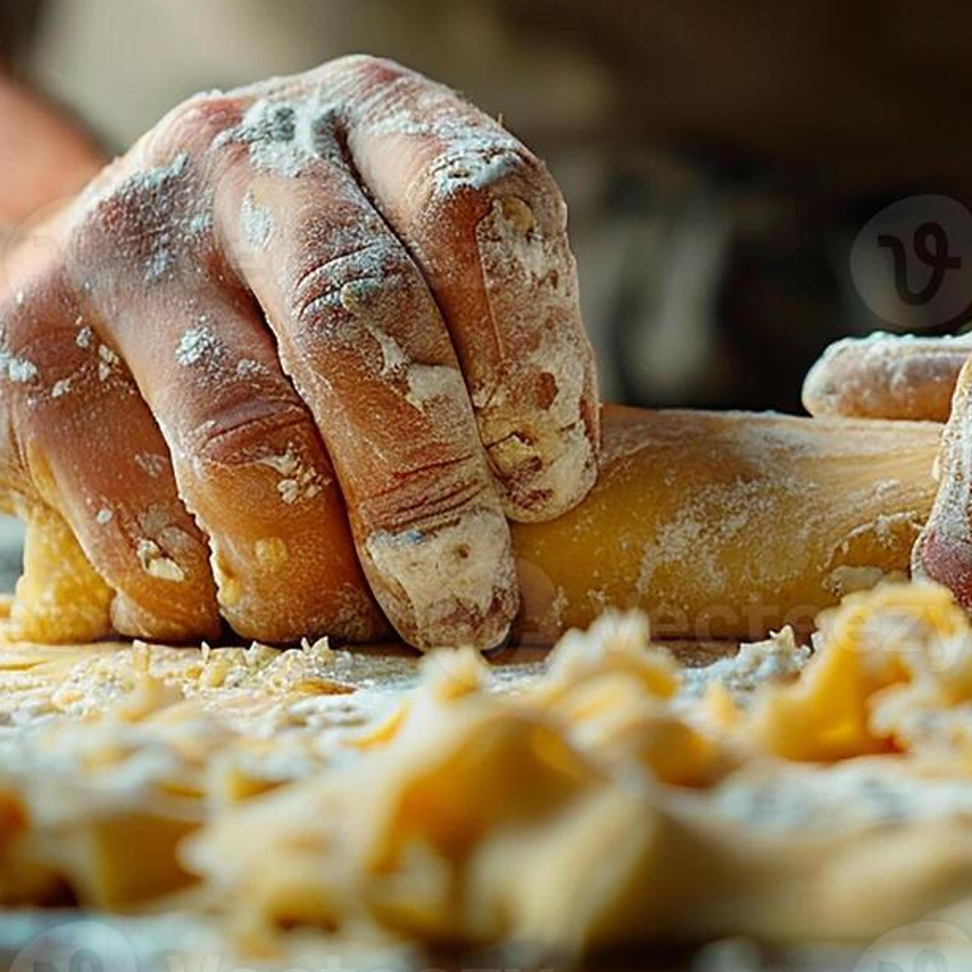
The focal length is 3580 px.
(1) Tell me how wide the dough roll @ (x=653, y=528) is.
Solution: 0.039 m.
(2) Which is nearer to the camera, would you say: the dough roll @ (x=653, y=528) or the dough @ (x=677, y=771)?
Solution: The dough.
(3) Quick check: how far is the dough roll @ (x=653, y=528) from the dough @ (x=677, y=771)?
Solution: 0.131 m.
